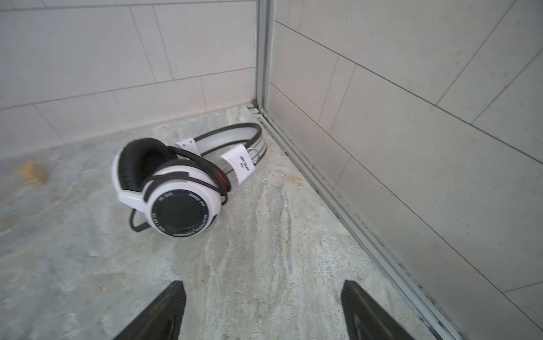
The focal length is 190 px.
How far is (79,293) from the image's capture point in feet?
0.769

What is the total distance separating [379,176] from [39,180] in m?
0.565

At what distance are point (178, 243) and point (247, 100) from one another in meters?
0.414

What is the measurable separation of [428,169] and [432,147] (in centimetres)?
2.8

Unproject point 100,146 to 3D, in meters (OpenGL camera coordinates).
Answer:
(-0.330, 0.071, -0.393)

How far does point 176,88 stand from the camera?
0.447 metres

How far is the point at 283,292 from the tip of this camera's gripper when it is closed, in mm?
175

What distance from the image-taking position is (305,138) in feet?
1.480

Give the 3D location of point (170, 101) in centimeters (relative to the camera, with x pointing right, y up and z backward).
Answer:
(-21.8, 18.4, -45.9)

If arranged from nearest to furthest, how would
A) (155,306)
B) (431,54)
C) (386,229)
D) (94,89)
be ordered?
(155,306) < (431,54) < (386,229) < (94,89)

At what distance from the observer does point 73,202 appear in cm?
31.1

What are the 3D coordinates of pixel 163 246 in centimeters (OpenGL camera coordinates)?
(-14.0, -8.6, -27.5)

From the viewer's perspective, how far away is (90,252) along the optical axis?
10.43 inches

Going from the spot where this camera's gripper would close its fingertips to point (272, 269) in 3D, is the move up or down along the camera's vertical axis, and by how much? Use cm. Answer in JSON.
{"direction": "down", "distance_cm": 6.2}

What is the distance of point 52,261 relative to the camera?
0.255 metres

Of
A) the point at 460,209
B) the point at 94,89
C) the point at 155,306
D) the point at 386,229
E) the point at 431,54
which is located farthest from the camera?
the point at 94,89

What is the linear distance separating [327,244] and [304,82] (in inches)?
11.82

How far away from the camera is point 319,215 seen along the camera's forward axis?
0.318 meters

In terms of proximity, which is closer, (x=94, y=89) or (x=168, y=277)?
(x=168, y=277)

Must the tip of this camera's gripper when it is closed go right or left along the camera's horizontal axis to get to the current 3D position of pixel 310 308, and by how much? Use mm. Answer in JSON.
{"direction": "right", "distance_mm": 62}

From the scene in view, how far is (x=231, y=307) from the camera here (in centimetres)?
23.4

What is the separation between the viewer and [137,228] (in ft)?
0.845

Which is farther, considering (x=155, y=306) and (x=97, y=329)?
(x=97, y=329)

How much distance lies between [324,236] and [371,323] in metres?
0.240

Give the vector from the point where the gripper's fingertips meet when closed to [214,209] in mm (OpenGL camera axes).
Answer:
(-61, 17, -159)

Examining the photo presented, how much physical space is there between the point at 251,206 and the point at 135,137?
302 mm

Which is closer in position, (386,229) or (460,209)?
(460,209)
